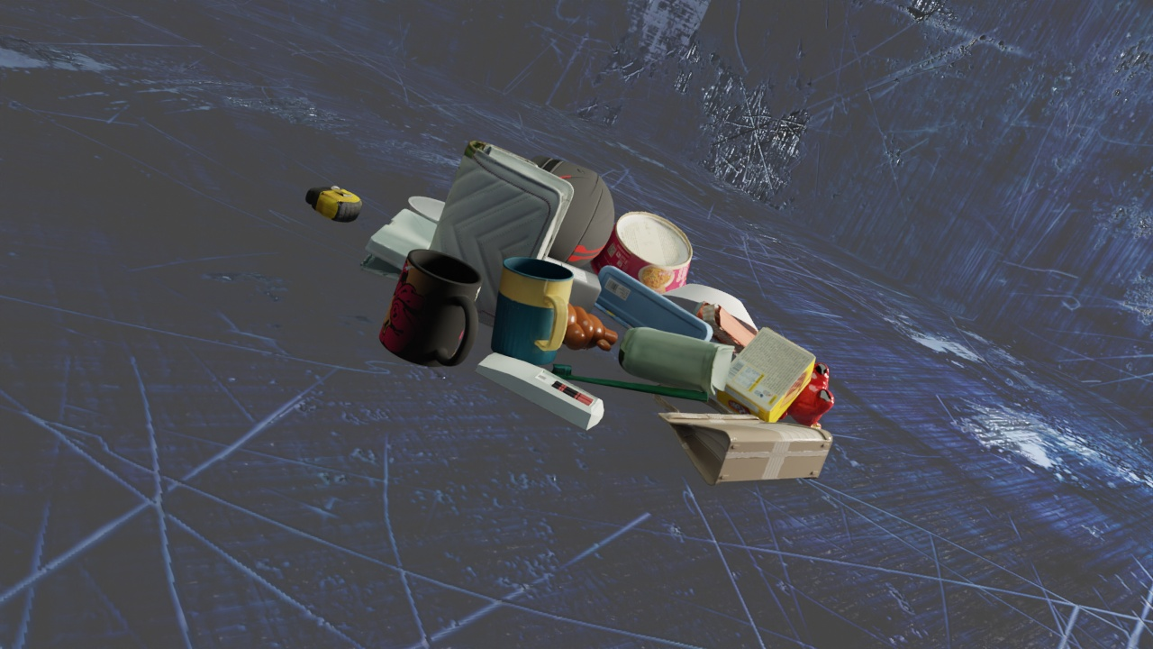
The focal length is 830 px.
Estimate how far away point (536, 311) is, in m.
0.902
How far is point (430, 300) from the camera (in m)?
0.824
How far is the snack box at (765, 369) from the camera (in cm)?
108.7
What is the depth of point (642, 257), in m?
1.358
